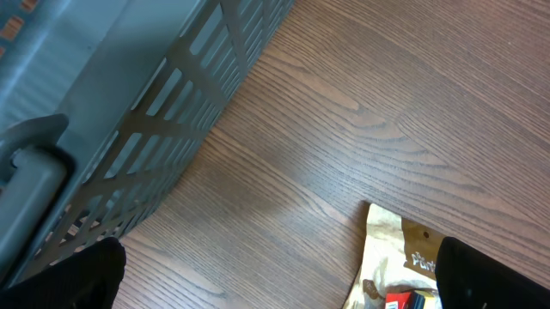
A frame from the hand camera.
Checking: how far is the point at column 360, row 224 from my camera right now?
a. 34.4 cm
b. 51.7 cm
a
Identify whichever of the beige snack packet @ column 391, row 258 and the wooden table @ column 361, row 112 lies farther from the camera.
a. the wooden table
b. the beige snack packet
a
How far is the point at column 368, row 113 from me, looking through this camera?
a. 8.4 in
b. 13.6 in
b
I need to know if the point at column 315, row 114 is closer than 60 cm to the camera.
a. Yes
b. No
a
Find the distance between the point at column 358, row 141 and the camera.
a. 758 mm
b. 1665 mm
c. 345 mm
c
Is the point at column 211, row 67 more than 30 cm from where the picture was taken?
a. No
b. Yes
a
